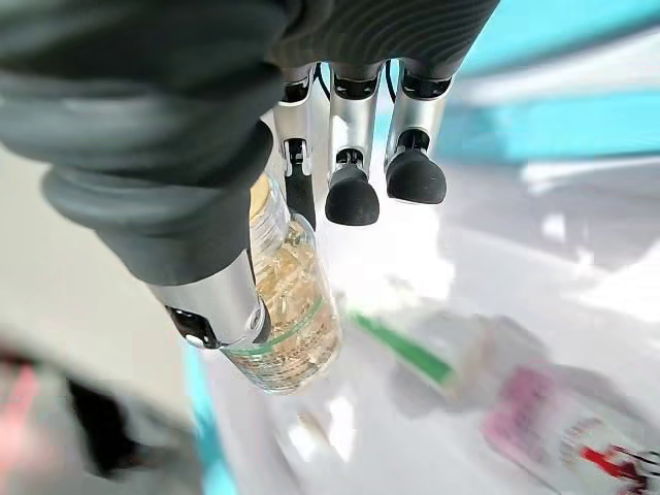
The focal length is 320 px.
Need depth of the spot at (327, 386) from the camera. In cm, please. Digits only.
40.2
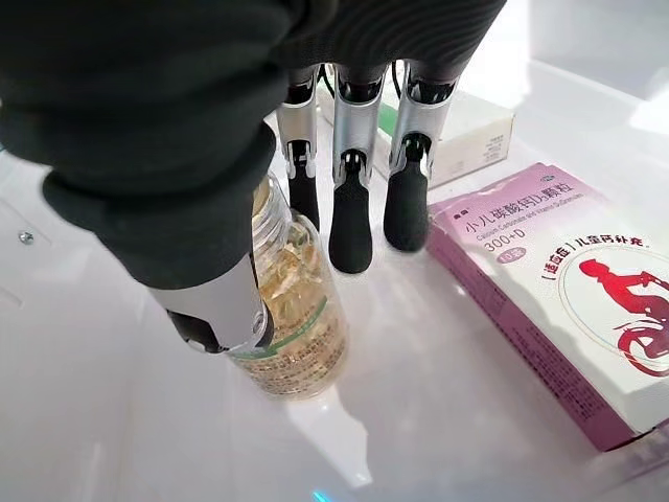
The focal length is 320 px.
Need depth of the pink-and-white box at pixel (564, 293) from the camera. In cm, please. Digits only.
12.8
